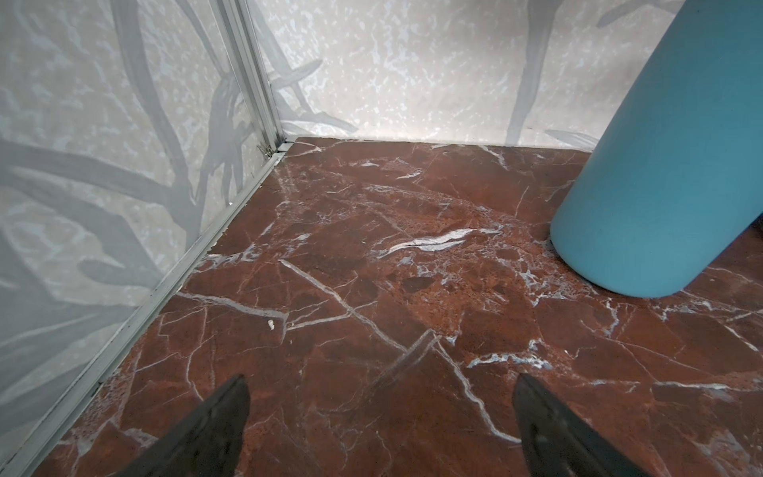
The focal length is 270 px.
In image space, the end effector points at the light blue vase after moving up.
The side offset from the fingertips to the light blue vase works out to 17.6 centimeters to the right.
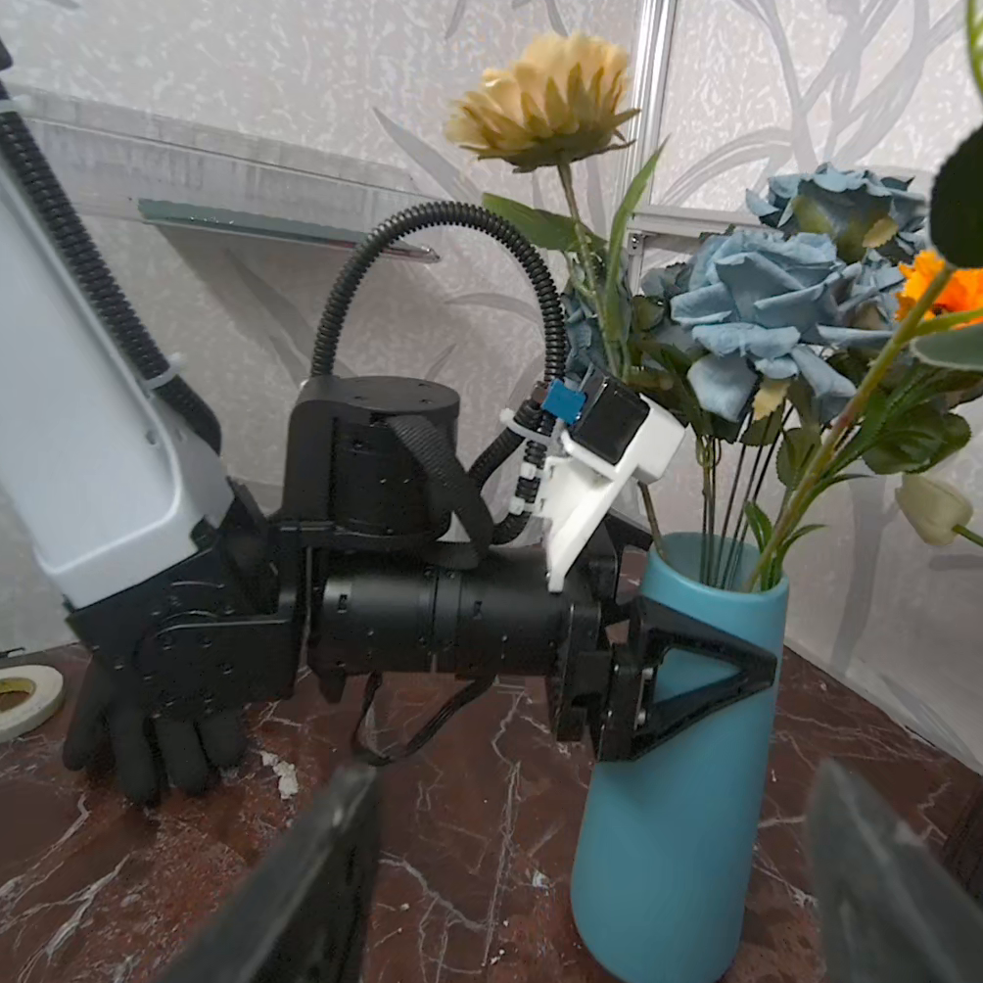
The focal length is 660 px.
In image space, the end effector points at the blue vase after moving down.
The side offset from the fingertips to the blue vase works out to 3.9 centimeters to the right.
